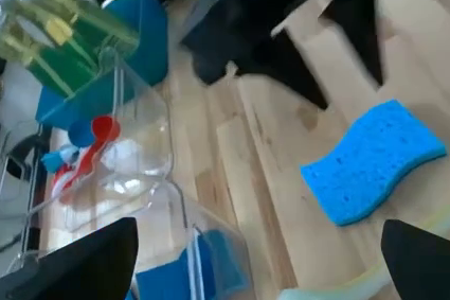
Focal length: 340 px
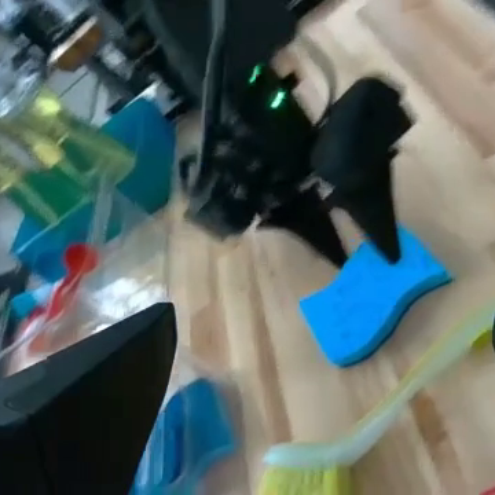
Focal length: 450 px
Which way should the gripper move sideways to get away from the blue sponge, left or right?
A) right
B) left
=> B
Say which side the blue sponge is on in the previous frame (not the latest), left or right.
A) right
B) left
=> A
